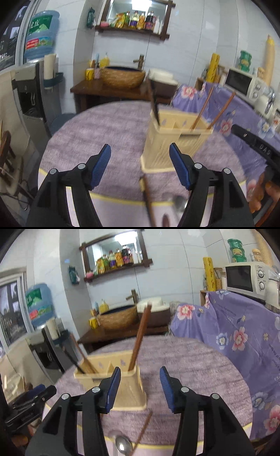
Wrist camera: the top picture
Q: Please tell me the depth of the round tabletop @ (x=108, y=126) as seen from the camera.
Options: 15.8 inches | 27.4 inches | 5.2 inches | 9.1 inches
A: 15.8 inches
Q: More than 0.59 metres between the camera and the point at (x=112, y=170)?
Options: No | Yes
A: No
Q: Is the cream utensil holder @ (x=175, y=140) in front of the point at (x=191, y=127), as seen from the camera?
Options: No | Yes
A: Yes
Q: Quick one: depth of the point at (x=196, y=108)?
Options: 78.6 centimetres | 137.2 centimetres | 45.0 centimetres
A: 78.6 centimetres
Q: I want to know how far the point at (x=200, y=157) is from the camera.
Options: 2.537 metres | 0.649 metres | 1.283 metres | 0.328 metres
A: 0.328 metres
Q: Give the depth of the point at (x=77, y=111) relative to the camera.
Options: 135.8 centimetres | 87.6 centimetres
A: 87.6 centimetres
